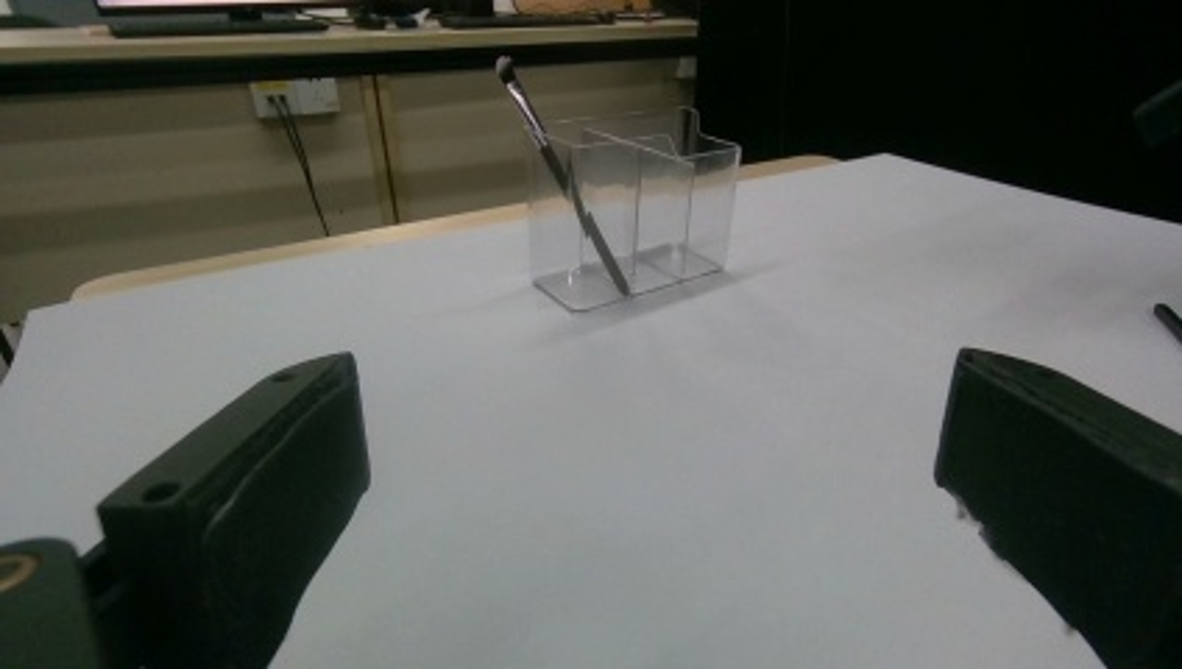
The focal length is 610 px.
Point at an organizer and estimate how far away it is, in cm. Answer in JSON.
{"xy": [650, 171], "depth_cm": 34.6}
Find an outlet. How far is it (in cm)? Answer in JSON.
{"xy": [310, 96], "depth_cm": 129.1}
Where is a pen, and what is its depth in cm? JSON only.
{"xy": [505, 73], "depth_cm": 34.0}
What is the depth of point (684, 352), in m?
0.328
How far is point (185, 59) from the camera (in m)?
0.890
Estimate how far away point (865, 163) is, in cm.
67.8
